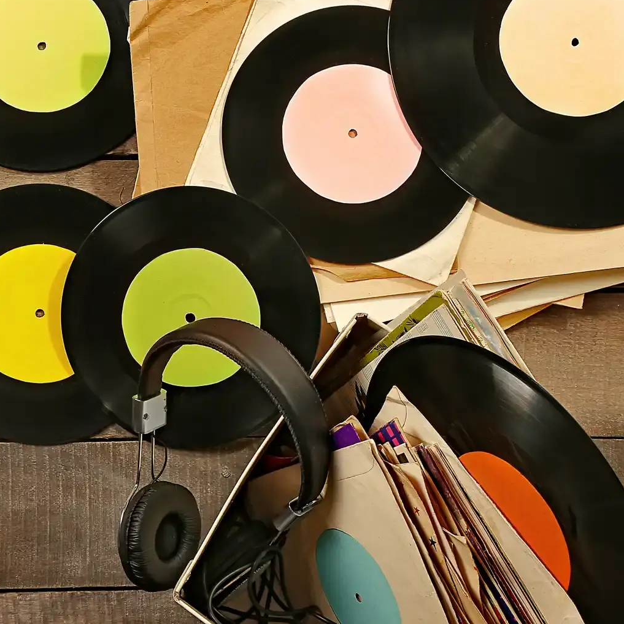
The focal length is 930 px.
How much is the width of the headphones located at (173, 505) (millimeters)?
About 161 mm.

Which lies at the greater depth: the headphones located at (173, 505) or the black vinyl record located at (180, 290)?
The black vinyl record.

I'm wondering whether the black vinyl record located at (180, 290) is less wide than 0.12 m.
Nope.

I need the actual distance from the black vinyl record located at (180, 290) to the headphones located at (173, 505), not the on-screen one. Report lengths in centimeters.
About 16.7 cm.

